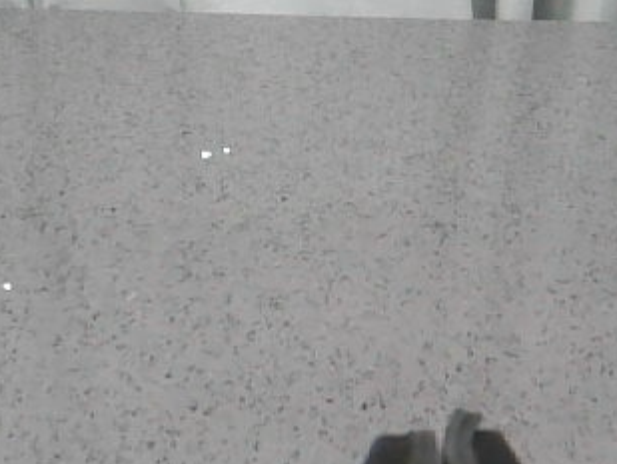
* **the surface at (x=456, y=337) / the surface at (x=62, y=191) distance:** 21.5 cm.
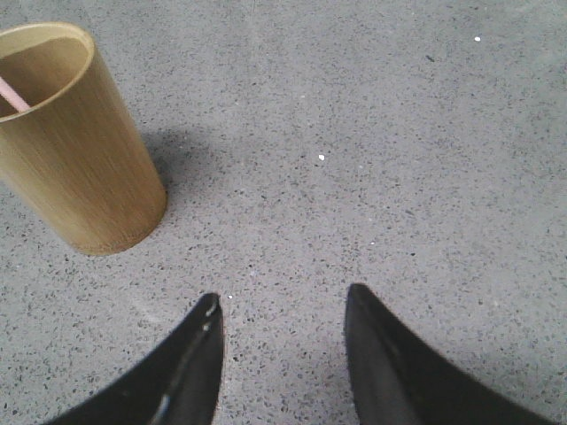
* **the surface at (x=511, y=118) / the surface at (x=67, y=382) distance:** 36.8 cm.
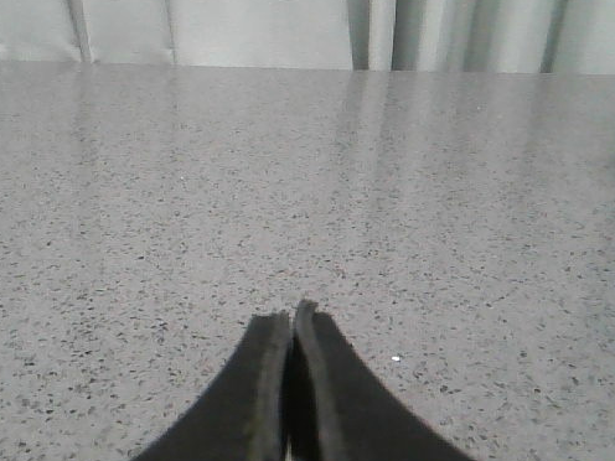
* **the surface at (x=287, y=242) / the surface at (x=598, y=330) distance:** 14.6 cm.
